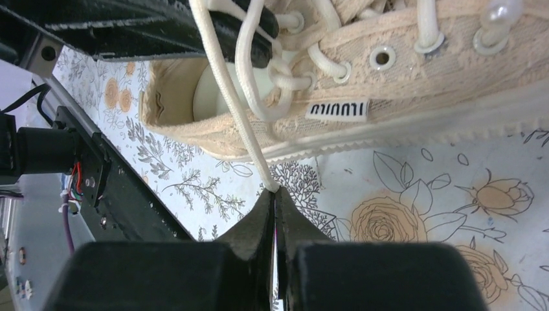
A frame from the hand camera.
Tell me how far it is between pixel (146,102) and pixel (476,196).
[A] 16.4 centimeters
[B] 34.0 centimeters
A
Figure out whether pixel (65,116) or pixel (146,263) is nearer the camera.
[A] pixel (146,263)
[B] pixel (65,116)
A
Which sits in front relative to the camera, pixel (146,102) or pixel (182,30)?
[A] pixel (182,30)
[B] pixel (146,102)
A
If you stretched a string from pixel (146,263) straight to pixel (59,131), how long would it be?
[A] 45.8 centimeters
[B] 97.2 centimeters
A
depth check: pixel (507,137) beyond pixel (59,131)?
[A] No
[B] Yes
A
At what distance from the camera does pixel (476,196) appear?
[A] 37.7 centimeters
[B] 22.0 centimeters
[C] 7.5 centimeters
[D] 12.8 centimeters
D
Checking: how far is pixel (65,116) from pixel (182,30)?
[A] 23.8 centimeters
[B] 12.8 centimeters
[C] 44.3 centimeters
C
